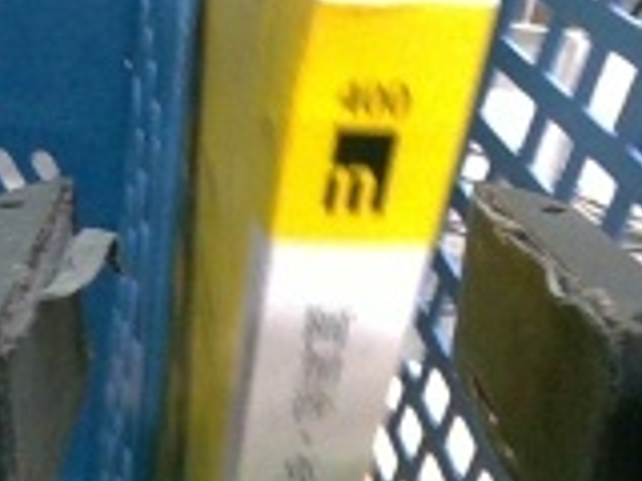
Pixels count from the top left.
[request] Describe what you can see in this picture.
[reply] A blurry close-up shows a yellow and white book spine standing upright in a blue plastic basket, with a rough-edged gripper jaw on either side.
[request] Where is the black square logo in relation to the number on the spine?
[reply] Just below the number
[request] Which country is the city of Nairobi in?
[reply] Nairobi is in Kenya.
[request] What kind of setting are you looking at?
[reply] It looks like the inside of a blue plastic basket or crate with lattice-like openings.
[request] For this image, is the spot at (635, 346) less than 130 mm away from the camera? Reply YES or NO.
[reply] YES.
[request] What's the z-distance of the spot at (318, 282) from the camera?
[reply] 66 mm.
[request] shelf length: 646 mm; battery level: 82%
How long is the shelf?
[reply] The shelf is 646 mm long.
